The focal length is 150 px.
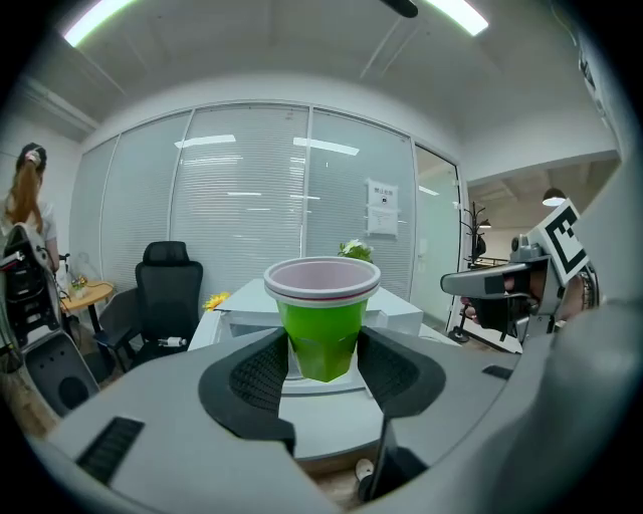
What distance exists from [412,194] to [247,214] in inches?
61.22

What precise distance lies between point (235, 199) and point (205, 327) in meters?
1.100

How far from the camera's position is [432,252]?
59.92 inches

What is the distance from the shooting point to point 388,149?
1272mm

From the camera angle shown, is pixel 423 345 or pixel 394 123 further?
pixel 394 123

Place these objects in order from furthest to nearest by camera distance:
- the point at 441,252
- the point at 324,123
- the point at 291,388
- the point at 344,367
the point at 441,252 > the point at 324,123 > the point at 291,388 > the point at 344,367

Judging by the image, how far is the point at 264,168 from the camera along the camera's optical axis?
1054 mm

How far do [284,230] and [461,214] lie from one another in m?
2.256

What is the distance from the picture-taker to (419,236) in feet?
4.578

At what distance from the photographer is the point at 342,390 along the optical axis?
322mm

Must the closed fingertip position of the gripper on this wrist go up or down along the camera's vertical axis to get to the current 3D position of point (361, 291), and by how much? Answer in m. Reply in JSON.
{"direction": "up", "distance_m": 0.036}

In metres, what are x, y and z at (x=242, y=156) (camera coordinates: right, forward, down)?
(-0.638, 1.004, -0.798)

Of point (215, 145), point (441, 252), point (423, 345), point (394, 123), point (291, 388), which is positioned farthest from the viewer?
point (441, 252)

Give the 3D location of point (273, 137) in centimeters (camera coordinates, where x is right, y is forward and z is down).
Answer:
(-40.5, 104.1, -98.8)

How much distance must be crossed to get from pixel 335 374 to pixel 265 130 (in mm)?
1553

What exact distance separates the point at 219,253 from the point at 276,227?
0.491 metres

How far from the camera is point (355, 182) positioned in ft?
4.016

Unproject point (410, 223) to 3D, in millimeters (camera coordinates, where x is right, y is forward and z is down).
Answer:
(882, 1384, -324)

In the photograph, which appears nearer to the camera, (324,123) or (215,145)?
(215,145)

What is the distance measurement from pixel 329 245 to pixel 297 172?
0.645 meters

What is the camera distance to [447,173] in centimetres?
154.5

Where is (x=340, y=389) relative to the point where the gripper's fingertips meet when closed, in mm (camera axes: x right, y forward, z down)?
(38, 211, 298)

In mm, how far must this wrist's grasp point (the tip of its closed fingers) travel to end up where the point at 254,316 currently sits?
237

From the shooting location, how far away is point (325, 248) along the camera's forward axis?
1215 mm

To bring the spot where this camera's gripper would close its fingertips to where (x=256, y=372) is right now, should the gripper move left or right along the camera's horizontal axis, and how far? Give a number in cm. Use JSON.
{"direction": "left", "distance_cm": 3.9}

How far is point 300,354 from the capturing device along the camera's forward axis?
0.278ft
